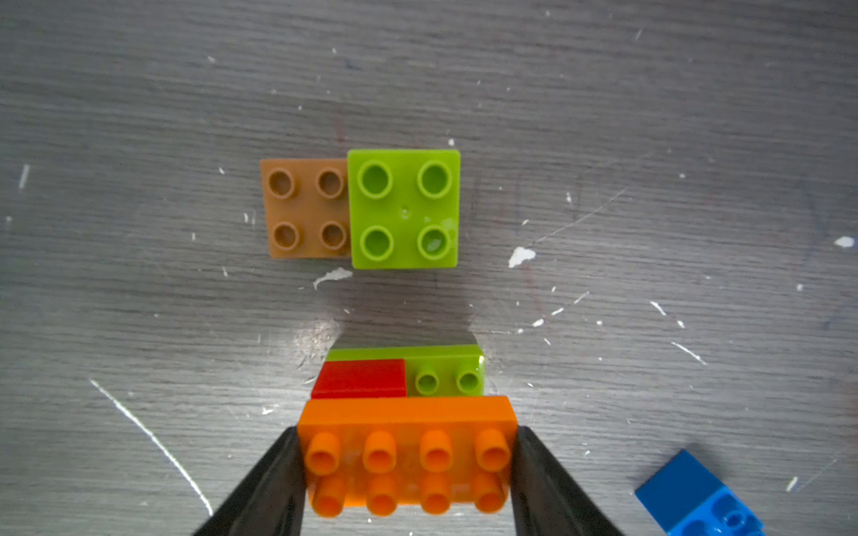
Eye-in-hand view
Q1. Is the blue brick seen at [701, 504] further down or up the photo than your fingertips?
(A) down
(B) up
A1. A

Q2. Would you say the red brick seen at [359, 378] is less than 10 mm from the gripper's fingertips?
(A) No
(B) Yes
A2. A

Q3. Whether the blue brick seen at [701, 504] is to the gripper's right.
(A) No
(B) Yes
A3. B

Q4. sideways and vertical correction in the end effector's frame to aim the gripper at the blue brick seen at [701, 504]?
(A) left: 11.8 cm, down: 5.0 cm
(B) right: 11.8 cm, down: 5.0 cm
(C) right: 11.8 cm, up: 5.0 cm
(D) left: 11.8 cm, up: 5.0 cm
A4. B

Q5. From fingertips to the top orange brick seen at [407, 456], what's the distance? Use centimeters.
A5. 0.9 cm

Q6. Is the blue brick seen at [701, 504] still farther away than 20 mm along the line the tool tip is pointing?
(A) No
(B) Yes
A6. A

